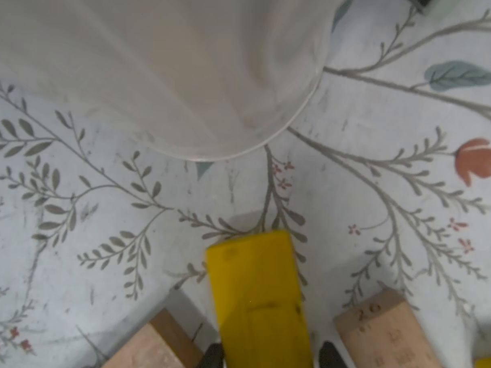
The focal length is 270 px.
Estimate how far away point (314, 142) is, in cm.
10.1
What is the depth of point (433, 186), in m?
0.10
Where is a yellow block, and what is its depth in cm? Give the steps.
Location: (251, 268)
Opposite edges: (221, 337), (304, 321)
Apparent size = √((304 - 221)² + (337 - 321)²) = 85 px
True size ≈ 2.8 cm
Depth = focal length × true size / apparent size = 270 × 2.8 / 85 = 8.9 cm
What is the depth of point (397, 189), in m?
0.10
